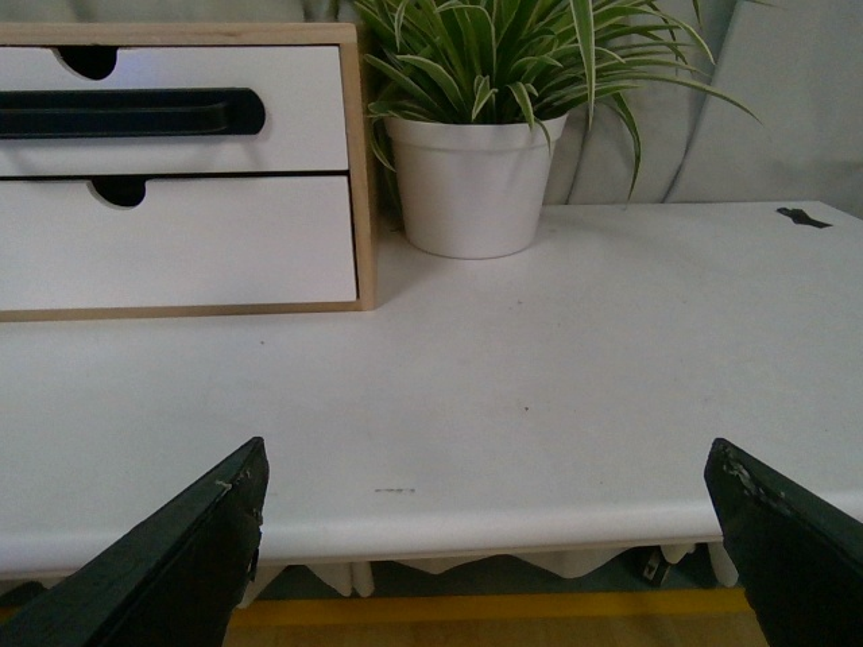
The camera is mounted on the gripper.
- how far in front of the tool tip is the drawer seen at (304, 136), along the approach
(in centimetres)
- It's 30.6 centimetres.
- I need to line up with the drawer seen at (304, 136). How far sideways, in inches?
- It comes to 3.8 inches left.
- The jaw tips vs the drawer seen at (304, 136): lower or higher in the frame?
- The jaw tips are lower in the frame.
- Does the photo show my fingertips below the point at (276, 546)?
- No.
